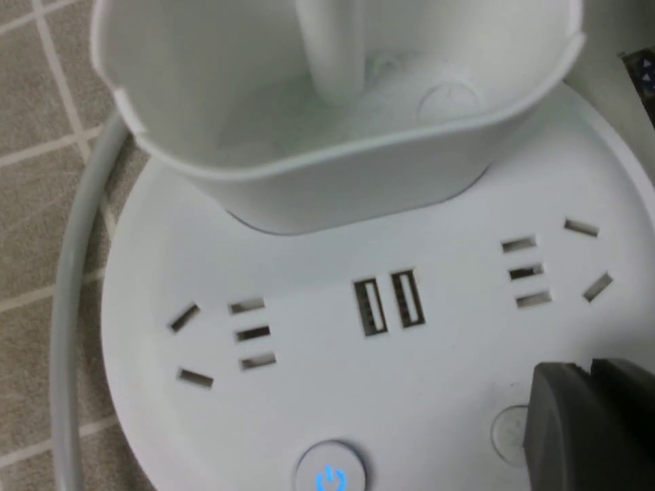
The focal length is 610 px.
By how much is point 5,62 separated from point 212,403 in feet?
0.392

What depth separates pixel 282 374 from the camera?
132 millimetres

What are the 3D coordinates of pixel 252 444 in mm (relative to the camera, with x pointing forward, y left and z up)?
(130, 16, -42)

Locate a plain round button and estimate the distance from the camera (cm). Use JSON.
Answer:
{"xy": [507, 431], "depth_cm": 12.6}

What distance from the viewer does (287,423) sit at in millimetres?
130

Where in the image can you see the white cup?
[334, 171]

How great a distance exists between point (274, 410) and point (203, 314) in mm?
26

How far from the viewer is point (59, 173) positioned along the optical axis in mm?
174

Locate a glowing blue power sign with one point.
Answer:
(331, 474)

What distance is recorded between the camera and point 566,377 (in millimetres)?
105

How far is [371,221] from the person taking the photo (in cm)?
13.5

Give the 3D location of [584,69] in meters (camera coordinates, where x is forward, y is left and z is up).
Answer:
(0.161, -0.067, 0.046)

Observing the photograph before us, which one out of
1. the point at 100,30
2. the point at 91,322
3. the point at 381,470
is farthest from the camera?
the point at 91,322

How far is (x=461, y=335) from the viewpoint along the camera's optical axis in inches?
5.12

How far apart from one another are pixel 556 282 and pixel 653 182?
0.154 feet

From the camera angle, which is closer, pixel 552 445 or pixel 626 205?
pixel 552 445

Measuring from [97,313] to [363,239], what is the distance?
0.258 ft

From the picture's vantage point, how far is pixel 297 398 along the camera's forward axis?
131 millimetres

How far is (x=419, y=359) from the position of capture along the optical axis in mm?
130

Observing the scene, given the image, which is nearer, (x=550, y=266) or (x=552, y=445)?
(x=552, y=445)
